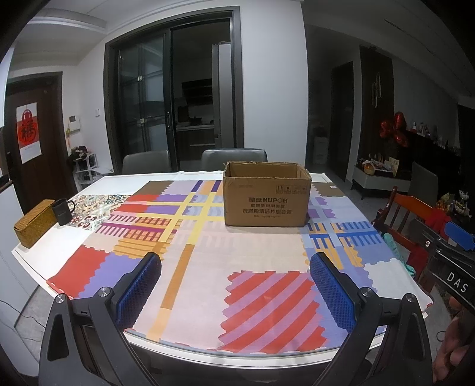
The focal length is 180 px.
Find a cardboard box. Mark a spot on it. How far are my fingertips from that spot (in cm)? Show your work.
Where the fingertips would meet: at (235, 249), depth ≈ 13.1 cm
Cardboard box: at (263, 193), depth ≈ 46.4 cm
Ahead = object depth - fingertip depth = 46.4 - 13.1 = 33.3 cm
Right of the fingertips ≈ 7.1 cm
Down from the fingertips ≈ -5.6 cm
Total distance = sqrt(ahead^2 + right^2 + down^2) = sqrt(33.3^2 + 7.1^2 + (-5.6)^2) = 34.5 cm
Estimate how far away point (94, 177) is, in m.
1.71
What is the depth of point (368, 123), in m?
1.94
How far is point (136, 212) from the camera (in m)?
0.61
